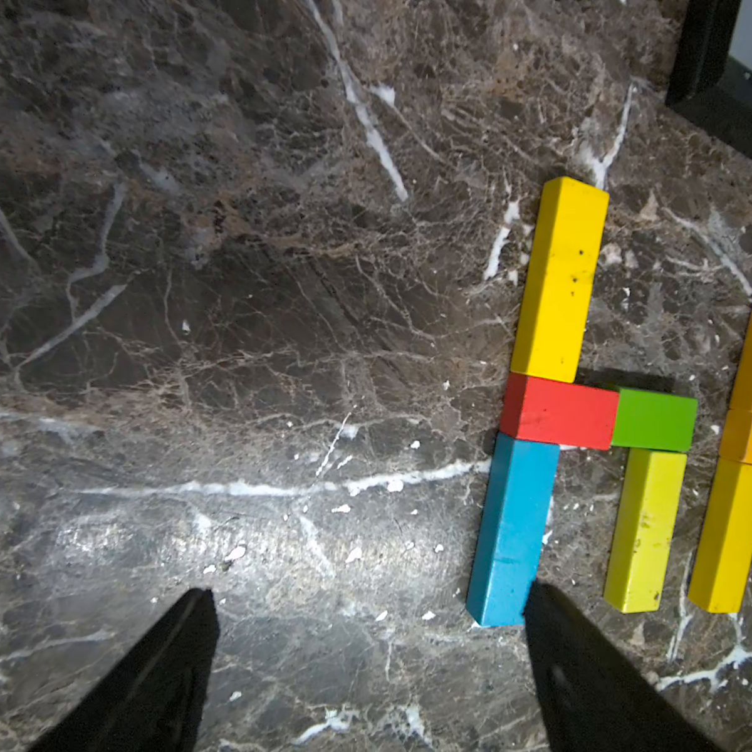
For the fingers to line up with the short red-orange painted block at pixel (552, 411), the hand should shift 9cm to the right.
The off-center distance of the long yellow painted bar at pixel (740, 481) from the gripper centerline is 23cm to the right.
